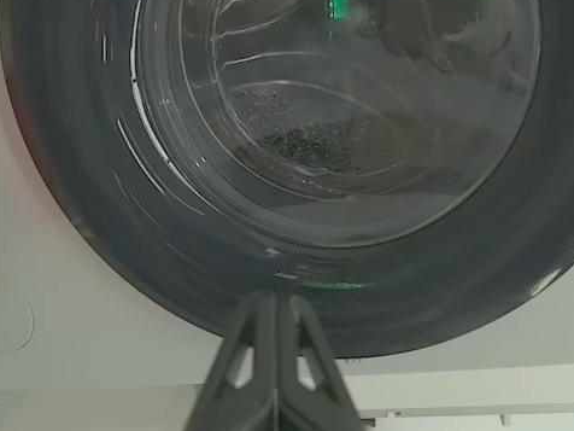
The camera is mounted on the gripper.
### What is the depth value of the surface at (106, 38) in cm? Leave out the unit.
43.8

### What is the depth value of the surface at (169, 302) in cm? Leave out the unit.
48.4

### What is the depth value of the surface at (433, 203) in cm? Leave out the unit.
47.9

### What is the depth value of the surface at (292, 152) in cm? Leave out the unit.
50.1

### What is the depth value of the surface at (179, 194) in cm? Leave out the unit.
48.0

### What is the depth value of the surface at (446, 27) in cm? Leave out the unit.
45.1

